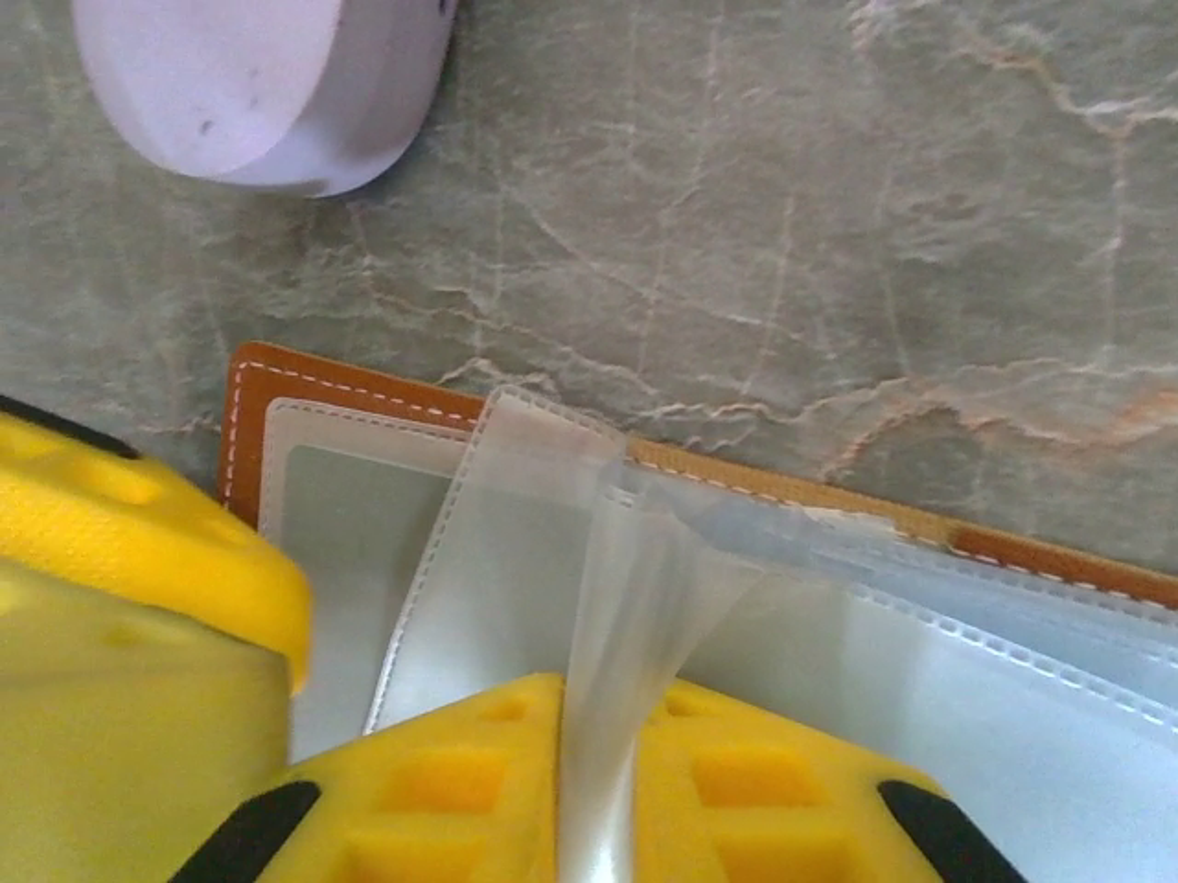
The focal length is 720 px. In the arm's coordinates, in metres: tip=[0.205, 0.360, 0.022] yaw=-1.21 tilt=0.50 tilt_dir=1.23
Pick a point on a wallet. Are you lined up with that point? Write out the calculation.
Wallet: at (485, 543)
Going straight down, the gripper lands at: (599, 706)
Gap right in the picture ≈ -0.015 m
Gap up in the picture ≈ 0.021 m
Picture right, in the arm's axes = (cos(yaw), sin(yaw)) = (cos(-1.21), sin(-1.21)) = (0.353, -0.936)
Picture up, in the arm's axes = (-sin(yaw), cos(yaw)) = (0.936, 0.353)
Move = gap right * picture right + gap up * picture up = -0.015 * (0.353, -0.936) + 0.021 * (0.936, 0.353) = (0.014, 0.021) m
Target = tip + move = (0.205, 0.360) + (0.014, 0.021) = (0.219, 0.381) m
Distance to move = sqrt(0.014^2 + 0.021^2) = 0.025 m
Lined up (within 0.02 m)? 0.025 >= 0.02, so no
